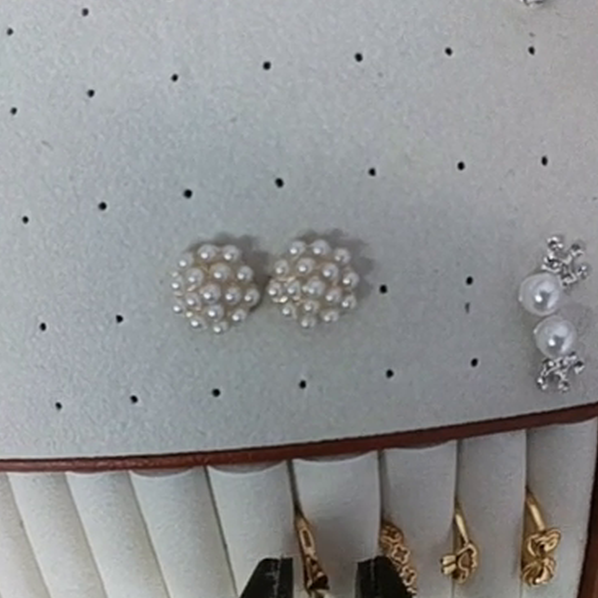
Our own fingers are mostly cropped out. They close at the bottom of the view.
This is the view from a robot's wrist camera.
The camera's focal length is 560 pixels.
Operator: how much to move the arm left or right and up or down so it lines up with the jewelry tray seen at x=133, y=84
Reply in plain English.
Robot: Move 31 millimetres left and 83 millimetres up to align with the jewelry tray seen at x=133, y=84.
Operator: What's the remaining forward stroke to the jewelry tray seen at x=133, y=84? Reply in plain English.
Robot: Looks like 25 millimetres.
